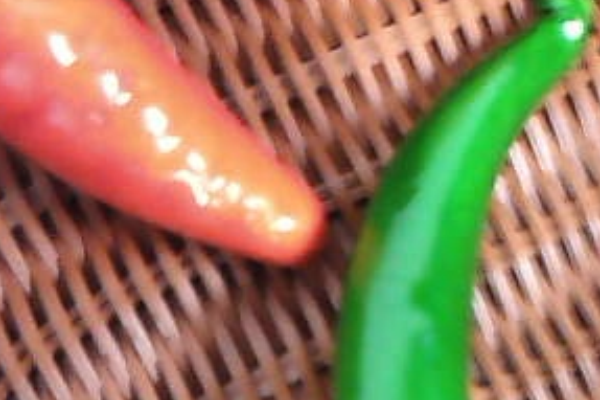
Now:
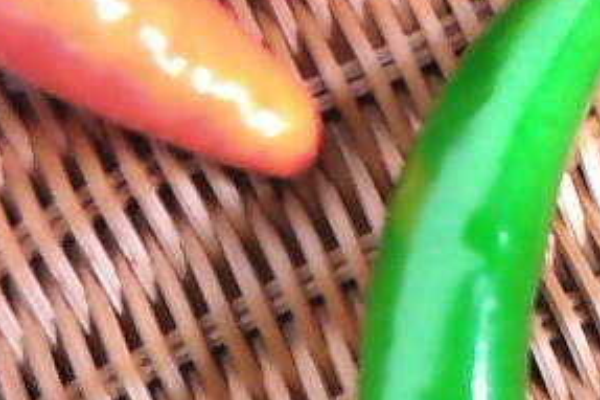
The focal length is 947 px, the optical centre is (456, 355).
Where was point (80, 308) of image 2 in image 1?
[122, 378]
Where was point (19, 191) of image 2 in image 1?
[73, 280]
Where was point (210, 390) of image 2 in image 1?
out of view
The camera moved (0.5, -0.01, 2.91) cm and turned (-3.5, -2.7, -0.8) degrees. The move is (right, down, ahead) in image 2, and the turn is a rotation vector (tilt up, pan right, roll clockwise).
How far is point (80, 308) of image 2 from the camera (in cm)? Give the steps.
In image 1: (122, 378)
Lens distortion: small
With the camera's turn undone = (122, 378) rotated by (3.5, 2.7, 0.8) degrees = (171, 316)
Shift in x = 171 - 80 = 91 px
Pixels from centre = 171 - 456 = -285 px
Depth = (focal length × move right - pixels from centre × move ahead) / shift = (947 × 0.5 - (-285) × 2.91) / 91 = (473.5 - (-829.35)) / 91 = 1302.85 / 91 = 14.3 cm
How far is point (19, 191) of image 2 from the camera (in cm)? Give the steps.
In image 1: (73, 280)
Lens distortion: small
With the camera's turn undone = (73, 280) rotated by (3.5, 2.7, 0.8) degrees = (123, 218)
Shift in x = 123 - 19 = 104 px
Pixels from centre = 123 - 456 = -333 px
Depth = (focal length × move right - pixels from centre × move ahead) / shift = (947 × 0.5 - (-333) × 2.91) / 104 = (473.5 - (-969.03)) / 104 = 1442.53 / 104 = 13.9 cm
